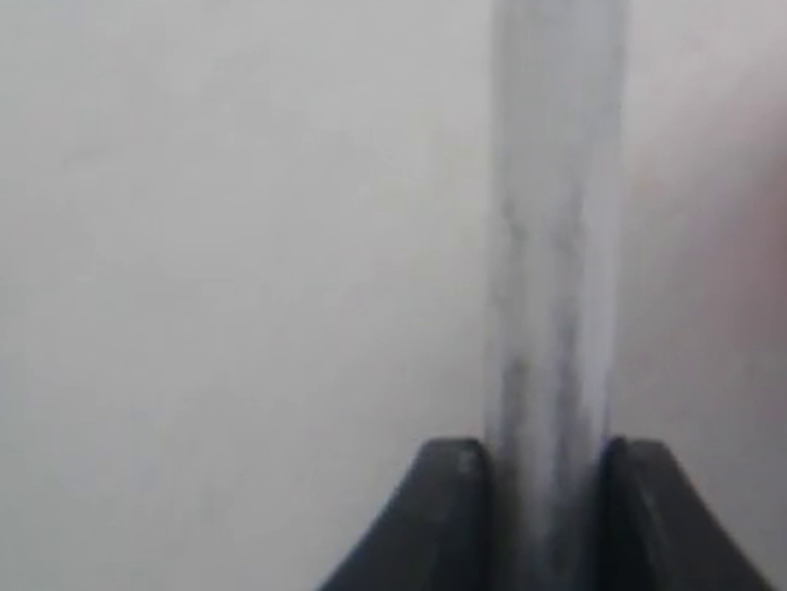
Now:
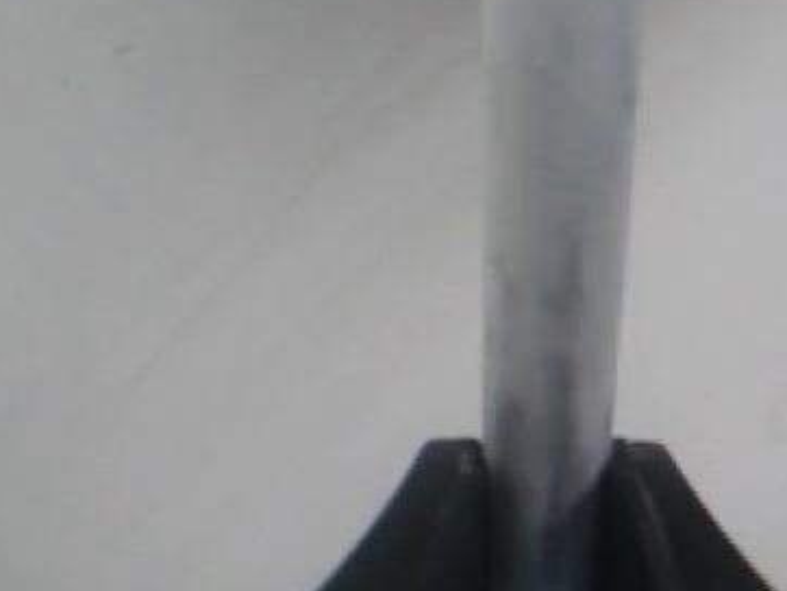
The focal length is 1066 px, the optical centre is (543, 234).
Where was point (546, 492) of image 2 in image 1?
moved
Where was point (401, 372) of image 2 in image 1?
out of view
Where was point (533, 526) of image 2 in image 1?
moved
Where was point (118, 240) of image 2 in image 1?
out of view
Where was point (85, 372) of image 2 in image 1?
out of view
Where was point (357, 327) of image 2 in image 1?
out of view
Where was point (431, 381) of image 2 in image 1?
out of view
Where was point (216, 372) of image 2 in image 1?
out of view
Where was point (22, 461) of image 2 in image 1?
out of view
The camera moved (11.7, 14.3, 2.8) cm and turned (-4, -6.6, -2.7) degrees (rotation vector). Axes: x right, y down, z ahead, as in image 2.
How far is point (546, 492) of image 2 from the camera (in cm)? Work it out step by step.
In image 1: it moved, so can't triangulate
Depth by eye ~ 10.4 cm
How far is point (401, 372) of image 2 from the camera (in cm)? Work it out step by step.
In image 1: out of view, so can't triangulate
Depth by eye ~ 27.2 cm
